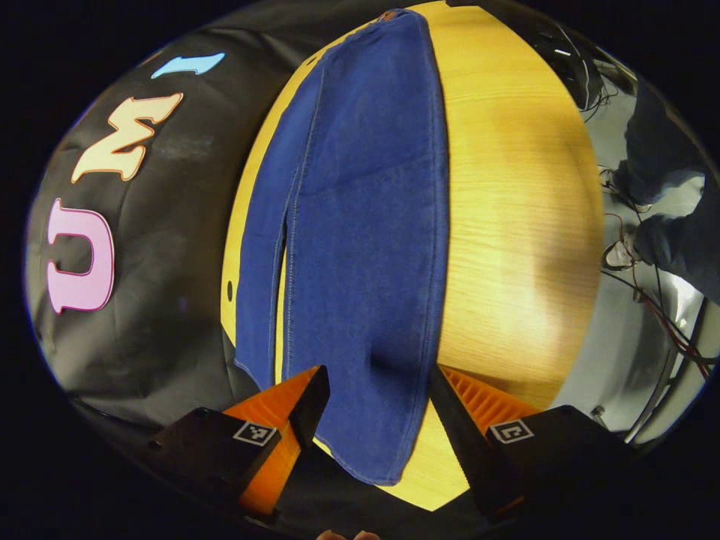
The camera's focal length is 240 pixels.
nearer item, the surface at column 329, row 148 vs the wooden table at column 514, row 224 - the wooden table at column 514, row 224
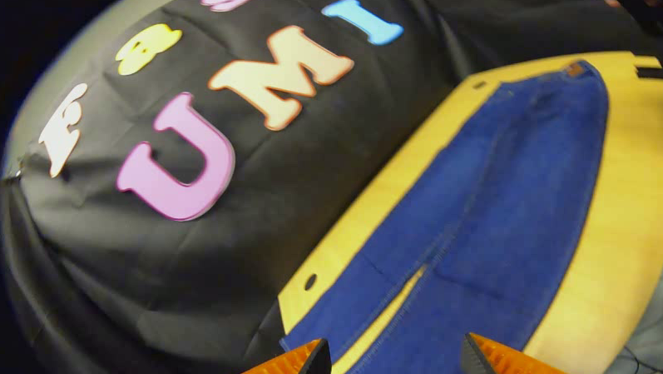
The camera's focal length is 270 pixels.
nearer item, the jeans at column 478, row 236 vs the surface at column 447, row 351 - the surface at column 447, row 351
